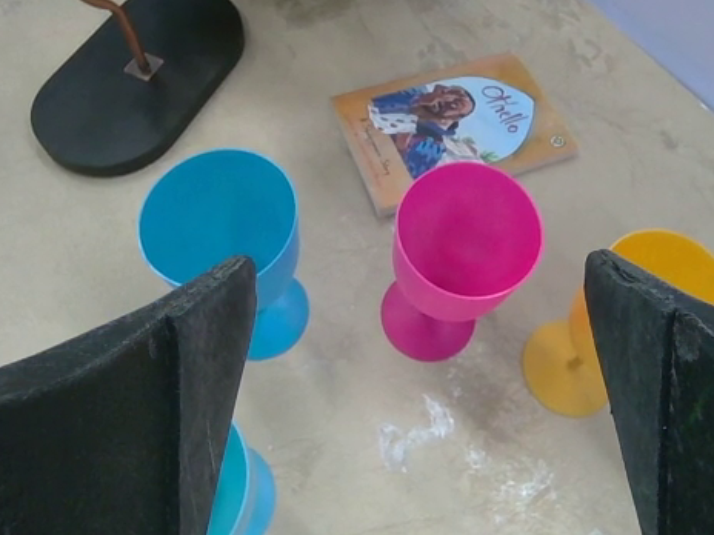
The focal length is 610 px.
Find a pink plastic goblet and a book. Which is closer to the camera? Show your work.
Pink plastic goblet: pixel (468, 225), depth ≈ 39.1 cm
Book: pixel (482, 109), depth ≈ 57.2 cm
Compare the depths: 39.1 < 57.2
Answer: pink plastic goblet
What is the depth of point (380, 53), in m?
0.600
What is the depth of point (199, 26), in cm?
56.5
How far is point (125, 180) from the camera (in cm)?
50.0
